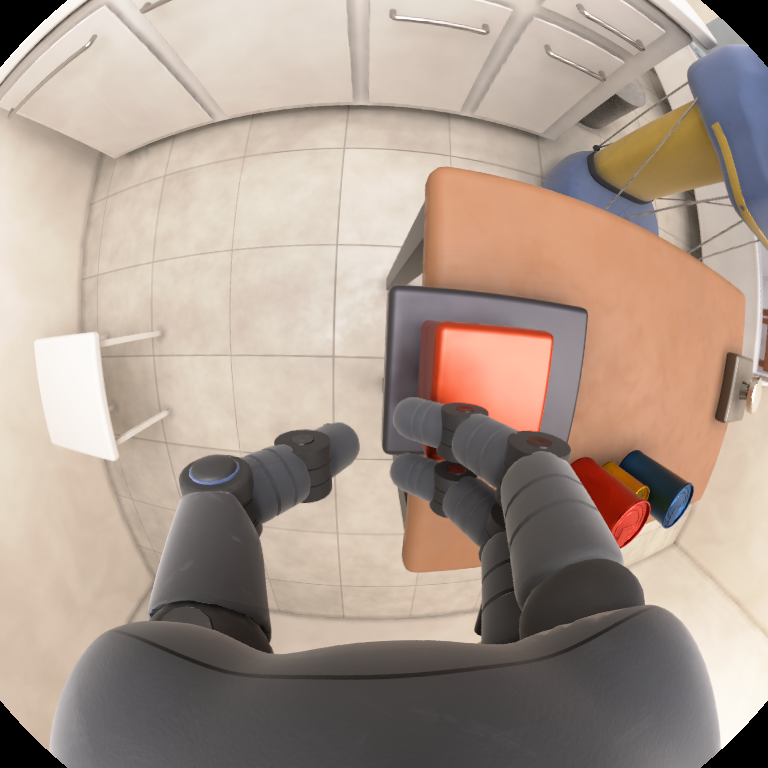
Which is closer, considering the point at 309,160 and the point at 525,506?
the point at 525,506

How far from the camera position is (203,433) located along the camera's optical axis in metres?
1.04

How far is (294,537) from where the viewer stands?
1176 millimetres

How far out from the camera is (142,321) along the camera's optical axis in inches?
36.32

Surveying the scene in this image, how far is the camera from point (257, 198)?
2.793 feet

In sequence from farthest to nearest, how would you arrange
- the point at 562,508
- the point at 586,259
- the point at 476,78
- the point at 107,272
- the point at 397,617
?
the point at 397,617 → the point at 107,272 → the point at 476,78 → the point at 586,259 → the point at 562,508

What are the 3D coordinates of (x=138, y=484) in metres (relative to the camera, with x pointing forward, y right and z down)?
(1.094, -1.235, 0.506)

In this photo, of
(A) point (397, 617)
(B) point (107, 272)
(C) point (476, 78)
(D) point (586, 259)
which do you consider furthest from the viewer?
(A) point (397, 617)

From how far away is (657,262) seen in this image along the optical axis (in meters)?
0.21

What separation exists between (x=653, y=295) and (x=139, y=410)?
1586 millimetres

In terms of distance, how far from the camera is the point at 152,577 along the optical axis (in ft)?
4.11

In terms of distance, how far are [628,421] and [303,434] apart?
12.84 inches

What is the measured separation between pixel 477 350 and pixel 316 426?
0.97m

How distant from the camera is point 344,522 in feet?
3.81

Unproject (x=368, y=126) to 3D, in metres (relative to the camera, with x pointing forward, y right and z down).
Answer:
(0.803, -0.056, -0.930)

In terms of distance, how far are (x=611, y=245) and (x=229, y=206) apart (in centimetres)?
112.7

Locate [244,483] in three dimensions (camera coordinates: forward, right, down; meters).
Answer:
(0.085, -0.044, 0.032)

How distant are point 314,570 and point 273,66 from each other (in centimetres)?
196.9

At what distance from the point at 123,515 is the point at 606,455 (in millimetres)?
2062

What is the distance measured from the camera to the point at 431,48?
42.1 centimetres

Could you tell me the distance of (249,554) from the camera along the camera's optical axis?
0.201ft

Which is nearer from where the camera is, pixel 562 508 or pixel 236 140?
pixel 562 508
